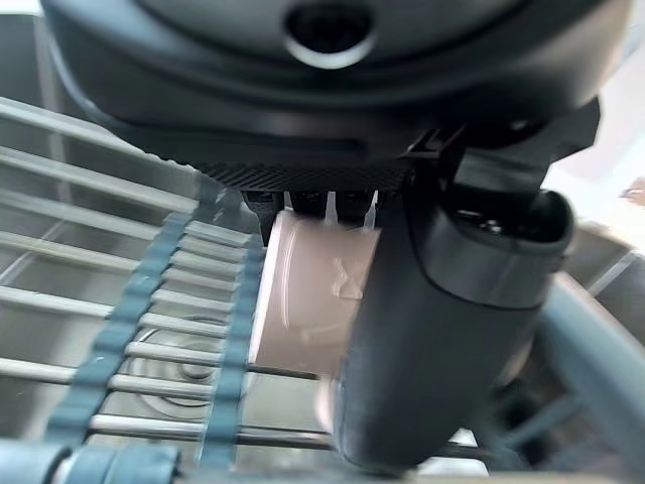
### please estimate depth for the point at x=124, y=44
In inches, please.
Its depth is about 1.7 inches.

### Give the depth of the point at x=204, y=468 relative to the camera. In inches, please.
The camera is 3.3 inches from the point at x=204, y=468.

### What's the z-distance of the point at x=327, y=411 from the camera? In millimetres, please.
It's roughly 95 millimetres from the lens.

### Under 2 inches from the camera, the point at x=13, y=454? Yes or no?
no

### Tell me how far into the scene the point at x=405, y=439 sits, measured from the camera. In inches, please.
2.9 inches from the camera.

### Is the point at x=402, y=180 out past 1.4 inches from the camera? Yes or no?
yes

